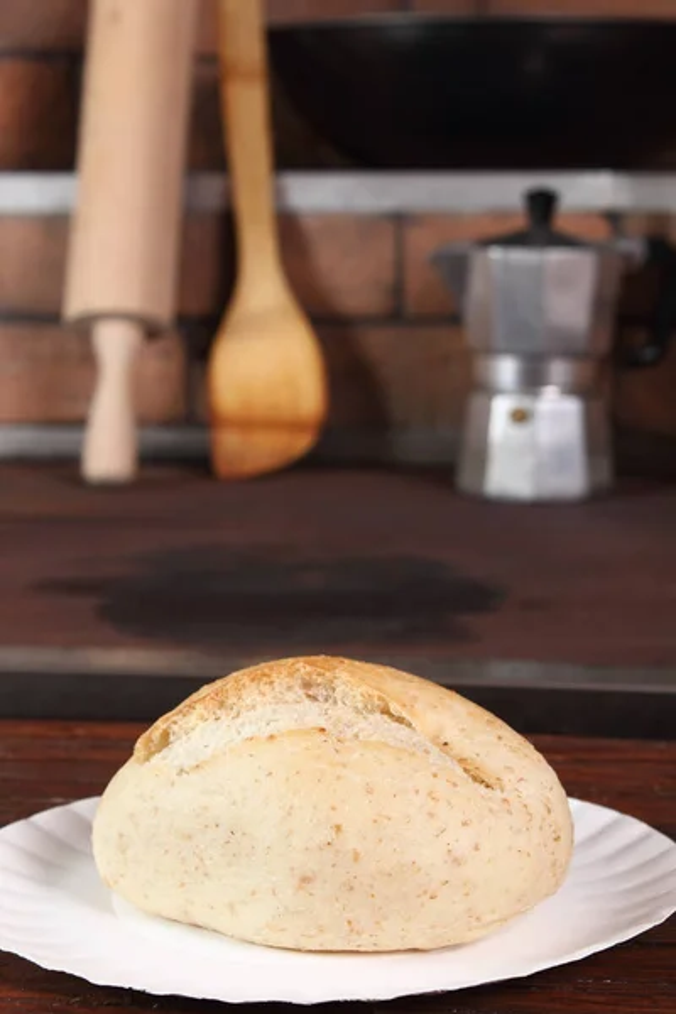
From the camera, how far is the bread roll at pixel x=333, y=813 in mm? Reply in plain English.

The camera is 649 mm from the bread roll at pixel x=333, y=813.

How far from the bread roll at pixel x=333, y=813 is the spot at pixel x=374, y=820 in mm? Reply in plain English.

About 10 mm, straight-line.

Compute the depth of the spot at pixel x=421, y=732 in camera coordinates. In mm, please. Reply in plain English.

About 664 mm from the camera.

How far from the camera would you say the spot at pixel x=401, y=800 is in mm? Reply in plain English.

Roughly 651 mm from the viewpoint.

Distance of the spot at pixel x=332, y=756 relative to the spot at pixel x=401, y=800 in mm? Reply in plain English.

Just about 21 mm.

Tell me the distance between the camera and the spot at pixel x=374, y=820. In mm, please. Reply in plain English.

Roughly 649 mm.

What's the distance to the spot at pixel x=332, y=756 from the camera position in mm? Reply in plain English.

Around 656 mm.

